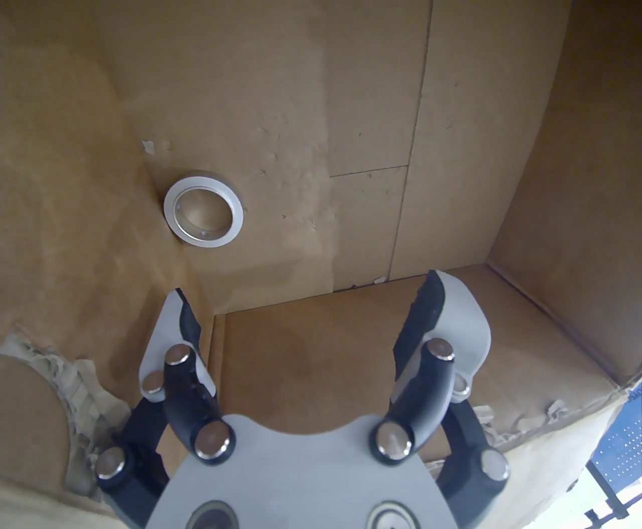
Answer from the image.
### How far does the spot at (329, 16) lie from the point of view of this shot in mm?
Looks like 118 mm.

### In terms of distance to the camera, which is greater: the spot at (390, 126) or the spot at (450, 332)?
I'd go with the spot at (390, 126).

### Given 60 mm, is the spot at (368, 53) nearer the camera than that? Answer yes or no.
no

### How big is the depth gap between the spot at (552, 96) and the spot at (521, 42) in mm?
Looks like 20 mm.

### Give an estimate of the distance between the spot at (368, 53) and the spot at (329, 16). In mm, please.
That's roughly 29 mm.

